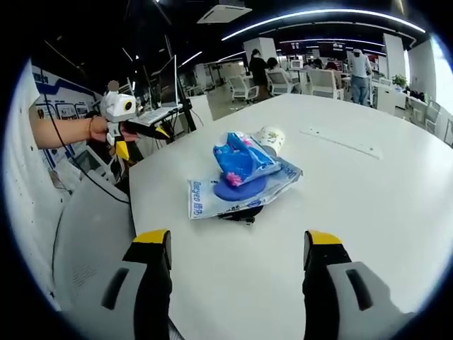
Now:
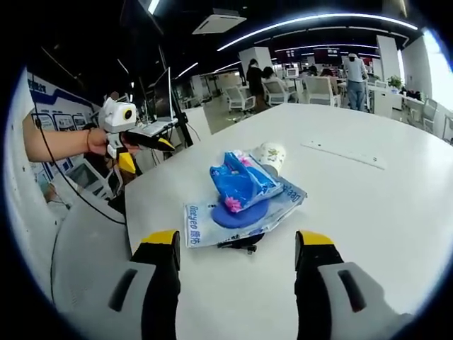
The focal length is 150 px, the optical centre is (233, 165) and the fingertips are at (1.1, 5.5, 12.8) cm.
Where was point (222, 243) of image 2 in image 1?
[223, 214]
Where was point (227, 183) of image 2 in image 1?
[229, 161]
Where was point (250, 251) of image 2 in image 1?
[248, 223]
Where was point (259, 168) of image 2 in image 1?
[259, 149]
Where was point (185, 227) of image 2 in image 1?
[189, 199]
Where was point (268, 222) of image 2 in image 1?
[266, 195]
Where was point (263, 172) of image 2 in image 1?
[263, 152]
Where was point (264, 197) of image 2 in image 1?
[263, 173]
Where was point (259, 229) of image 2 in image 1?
[257, 201]
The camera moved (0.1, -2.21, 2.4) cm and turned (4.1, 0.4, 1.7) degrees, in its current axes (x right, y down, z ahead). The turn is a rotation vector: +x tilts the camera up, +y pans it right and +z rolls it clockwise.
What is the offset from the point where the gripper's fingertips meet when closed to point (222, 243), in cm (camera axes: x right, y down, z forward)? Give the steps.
Match in image 1: (223, 214)
Lens distortion: too large to triangulate
Estimated depth: about 21.7 cm
Right of the camera: about -1.8 cm
Down from the camera: about 12.5 cm
Offset = (right, down, depth) - fingertips = (-1.8, 12.5, 21.7) - (1.1, 5.5, 12.8) = (-2.9, 7.0, 8.9) cm
Between the fingers? no
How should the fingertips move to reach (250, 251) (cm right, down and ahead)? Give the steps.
Match in image 1: (248, 223)
Lens distortion: too large to triangulate
Estimated depth: about 19.6 cm
Right of the camera: about 2.5 cm
Down from the camera: about 12.9 cm
Offset = (right, down, depth) - fingertips = (2.5, 12.9, 19.6) - (1.1, 5.5, 12.8) = (1.4, 7.4, 6.8) cm
Between the fingers? no
